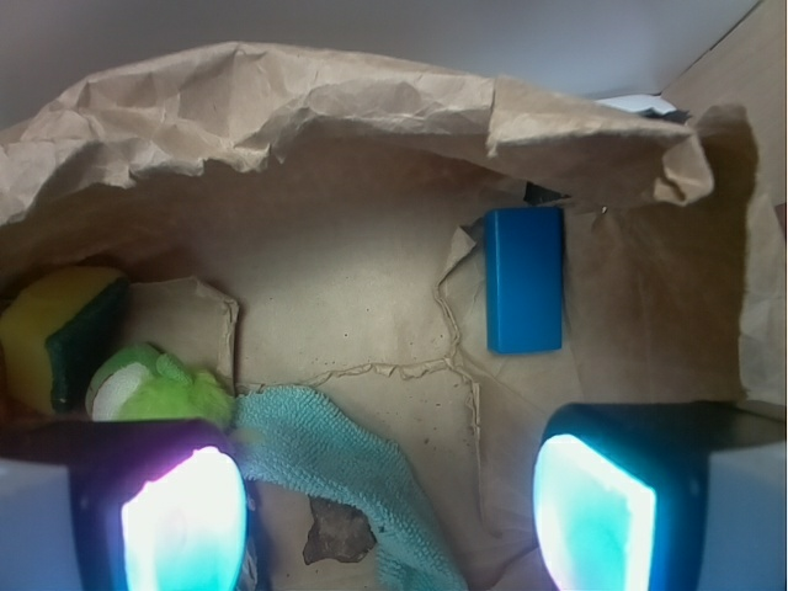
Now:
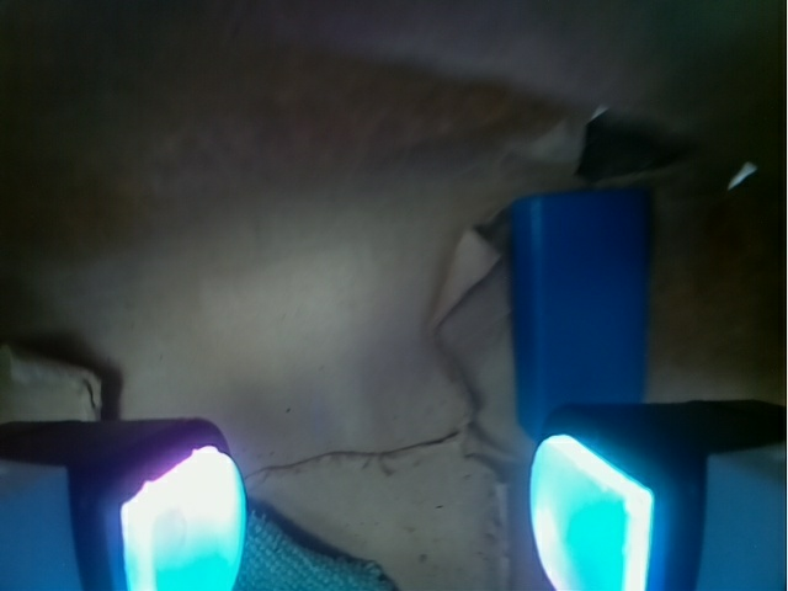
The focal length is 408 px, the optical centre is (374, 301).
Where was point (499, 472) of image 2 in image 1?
[476, 382]
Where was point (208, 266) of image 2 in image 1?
[305, 246]
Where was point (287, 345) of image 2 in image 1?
[348, 295]
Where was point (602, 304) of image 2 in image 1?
[533, 270]
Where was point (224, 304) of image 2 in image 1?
[312, 269]
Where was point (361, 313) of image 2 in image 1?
[394, 277]
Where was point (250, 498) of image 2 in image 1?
[317, 390]
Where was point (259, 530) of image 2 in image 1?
[322, 409]
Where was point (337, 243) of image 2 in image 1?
[382, 235]
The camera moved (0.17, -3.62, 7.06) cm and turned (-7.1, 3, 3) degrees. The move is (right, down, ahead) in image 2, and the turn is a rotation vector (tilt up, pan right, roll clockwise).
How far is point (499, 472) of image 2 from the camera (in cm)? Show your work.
In image 1: (476, 382)
Lens distortion: small
With the camera's turn undone = (476, 382) rotated by (7.1, -3, -3) degrees = (455, 325)
Shift in y = 325 − 472 = -147 px
Pixels from centre = 325 − 301 = 24 px
Depth = (focal length × move down − pixels from centre × move ahead) / shift = (408 × (-3.62) − 24 × 7.06) / (-147) = (-1476.96 − 169.44) / (-147) = -1646.4 / (-147) = 11.2 cm
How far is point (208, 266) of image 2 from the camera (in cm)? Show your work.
In image 1: (305, 246)
Lens distortion: small
With the camera's turn undone = (305, 246) rotated by (7.1, -3, -3) degrees = (277, 197)
Shift in x = 277 − 208 = 69 px
Pixels from centre = 277 − 374 = -97 px
Depth = (focal length × move right − pixels from centre × move ahead) / shift = (408 × 0.17 − (-97) × 7.06) / 69 = (69.36 − (-684.82)) / 69 = 754.18 / 69 = 10.9 cm
